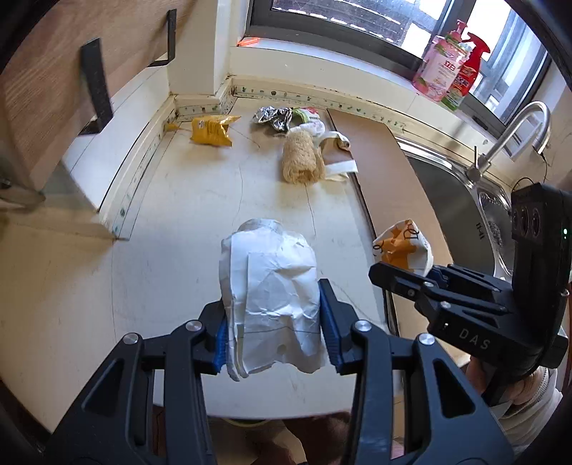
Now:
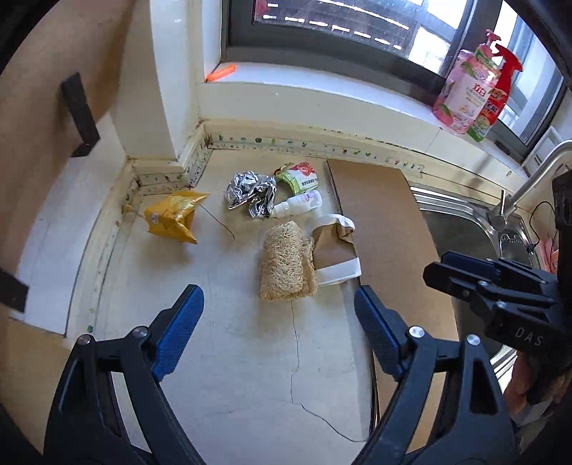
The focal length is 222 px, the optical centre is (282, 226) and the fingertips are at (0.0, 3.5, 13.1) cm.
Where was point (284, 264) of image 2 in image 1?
[302, 151]
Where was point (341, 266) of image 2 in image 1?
[342, 164]
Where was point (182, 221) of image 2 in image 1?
[223, 126]
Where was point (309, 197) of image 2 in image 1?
[315, 124]
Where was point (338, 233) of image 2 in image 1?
[338, 144]
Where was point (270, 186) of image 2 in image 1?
[288, 110]
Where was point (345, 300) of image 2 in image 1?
[347, 193]
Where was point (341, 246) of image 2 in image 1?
[341, 154]
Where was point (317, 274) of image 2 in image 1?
[325, 166]
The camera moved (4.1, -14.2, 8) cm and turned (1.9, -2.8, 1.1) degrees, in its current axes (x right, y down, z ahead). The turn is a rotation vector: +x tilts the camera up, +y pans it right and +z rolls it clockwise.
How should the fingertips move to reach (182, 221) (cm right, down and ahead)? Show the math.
In image 1: (223, 126)
Lens distortion: too large to triangulate
Estimated depth ≈ 26.5 cm
Right of the camera ≈ -12.9 cm
Down from the camera ≈ -0.7 cm
From the fingertips = (right, down, depth) − fingertips = (-12.9, -0.7, 26.5) − (0.0, 3.5, 13.1) = (-12.9, -4.2, 13.4) cm
Would the fingertips close on that exact spot? no
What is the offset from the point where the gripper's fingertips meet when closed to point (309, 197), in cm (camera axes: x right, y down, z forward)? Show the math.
In image 1: (315, 124)
Lens distortion: too large to triangulate
Estimated depth ≈ 30.3 cm
Right of the camera = (x − centre x) × depth / focal length = (309 − 282) × 30.3 / 222 = 3.7 cm
Down from the camera = (y − centre y) × depth / focal length = (197 − 226) × 30.3 / 222 = -4.0 cm
From the fingertips = (right, down, depth) − fingertips = (3.7, -4.0, 30.3) − (0.0, 3.5, 13.1) = (3.7, -7.5, 17.2) cm
Would the fingertips close on that exact spot? no
